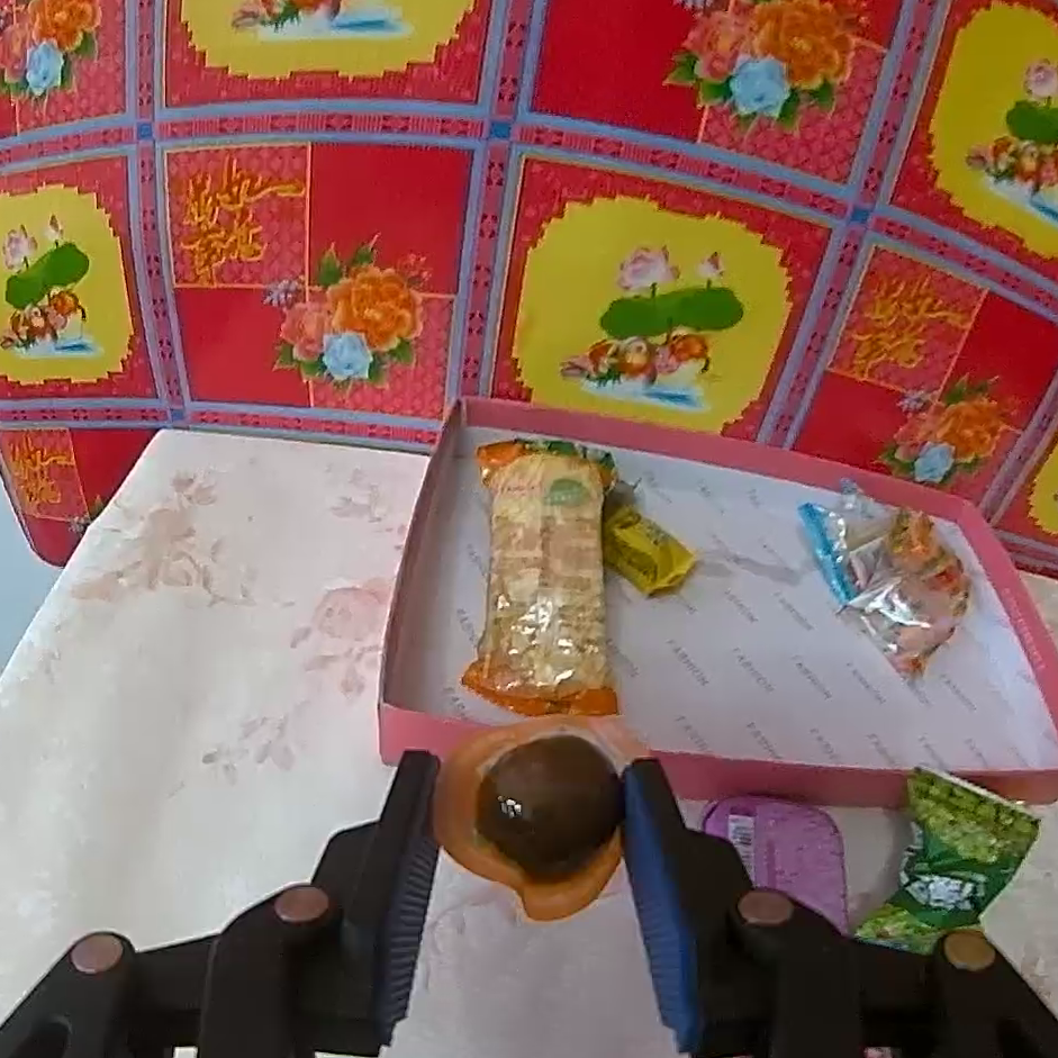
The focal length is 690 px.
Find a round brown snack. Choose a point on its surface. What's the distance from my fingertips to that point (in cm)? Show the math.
Where the fingertips would meet: at (523, 775), depth ≈ 13.1 cm
Round brown snack: at (550, 801), depth ≈ 10.9 cm
Forward = object depth − fingertip depth = 10.9 − 13.1 = -2.2 cm
Right of the fingertips ≈ 0.4 cm
Down from the fingertips ≈ -0.1 cm
Distance = √(forward² + right² + down²) = √((-2.2)² + 0.4² + (-0.1)²) = 2.2 cm
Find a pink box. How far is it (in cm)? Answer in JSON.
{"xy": [750, 689], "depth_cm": 24.5}
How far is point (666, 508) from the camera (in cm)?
31.2
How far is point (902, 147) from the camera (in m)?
0.20
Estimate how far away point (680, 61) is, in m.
0.19
